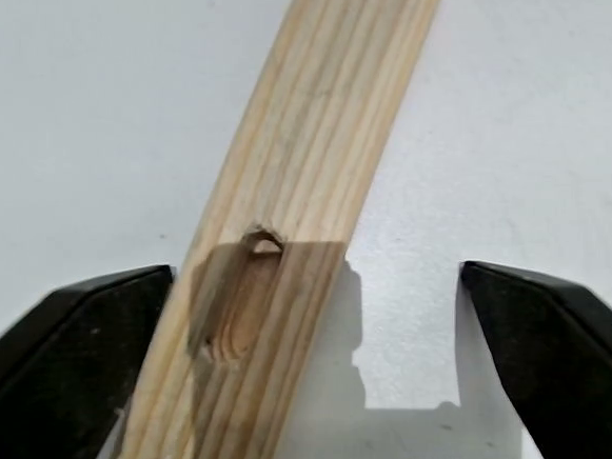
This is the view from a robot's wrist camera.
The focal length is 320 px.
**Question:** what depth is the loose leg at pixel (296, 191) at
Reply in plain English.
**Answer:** The camera is 8.6 centimeters from the loose leg at pixel (296, 191).

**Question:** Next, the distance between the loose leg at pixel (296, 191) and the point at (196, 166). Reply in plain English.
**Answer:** About 4.1 centimeters, straight-line.

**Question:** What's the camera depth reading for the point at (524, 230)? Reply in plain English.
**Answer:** Maybe 9.9 centimeters.

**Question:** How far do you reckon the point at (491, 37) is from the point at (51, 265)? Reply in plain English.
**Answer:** 16.4 centimeters or so.

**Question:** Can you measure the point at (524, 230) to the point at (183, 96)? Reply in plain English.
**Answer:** About 11.9 centimeters, straight-line.

